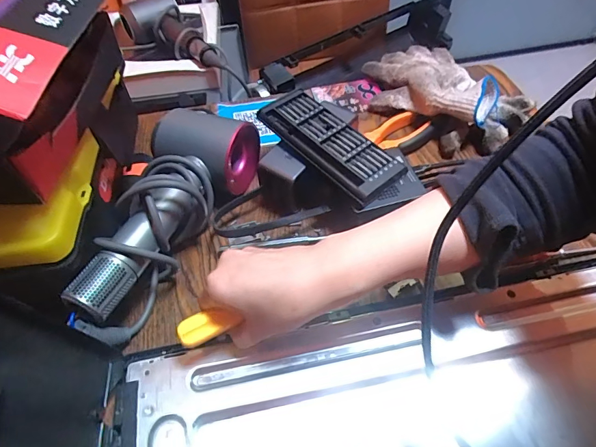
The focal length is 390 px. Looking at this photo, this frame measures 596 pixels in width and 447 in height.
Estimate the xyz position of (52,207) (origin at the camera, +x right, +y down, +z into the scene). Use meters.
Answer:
(-0.177, -0.012, 0.283)

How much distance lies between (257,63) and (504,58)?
121.1cm

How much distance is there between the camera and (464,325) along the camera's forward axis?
32.5 cm

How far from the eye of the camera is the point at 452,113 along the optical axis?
44.2 centimetres

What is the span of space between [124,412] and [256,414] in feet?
0.326

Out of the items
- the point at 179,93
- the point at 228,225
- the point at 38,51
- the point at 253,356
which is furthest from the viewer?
the point at 179,93

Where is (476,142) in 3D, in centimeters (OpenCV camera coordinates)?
(21.1, -9.6, 46.5)

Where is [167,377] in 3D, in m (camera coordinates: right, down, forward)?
(-0.103, 0.121, 0.308)

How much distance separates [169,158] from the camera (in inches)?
14.90

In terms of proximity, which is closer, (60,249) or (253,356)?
(60,249)

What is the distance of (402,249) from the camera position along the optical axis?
251mm

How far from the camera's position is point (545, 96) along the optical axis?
163.0cm

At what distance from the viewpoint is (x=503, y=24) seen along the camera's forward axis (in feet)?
5.127

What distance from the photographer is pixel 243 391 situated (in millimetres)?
301

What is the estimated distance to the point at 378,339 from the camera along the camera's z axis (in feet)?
1.023

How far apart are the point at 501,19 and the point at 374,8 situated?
88.3 centimetres

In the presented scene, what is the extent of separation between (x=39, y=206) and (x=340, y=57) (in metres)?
0.882

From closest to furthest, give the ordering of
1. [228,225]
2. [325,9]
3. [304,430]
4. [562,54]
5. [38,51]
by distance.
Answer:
[38,51] → [304,430] → [228,225] → [325,9] → [562,54]

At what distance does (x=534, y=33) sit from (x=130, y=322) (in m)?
1.885

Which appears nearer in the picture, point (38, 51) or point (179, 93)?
point (38, 51)

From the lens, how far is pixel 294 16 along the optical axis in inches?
37.73

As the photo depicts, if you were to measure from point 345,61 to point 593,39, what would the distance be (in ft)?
4.329

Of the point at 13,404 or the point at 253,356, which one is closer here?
the point at 13,404
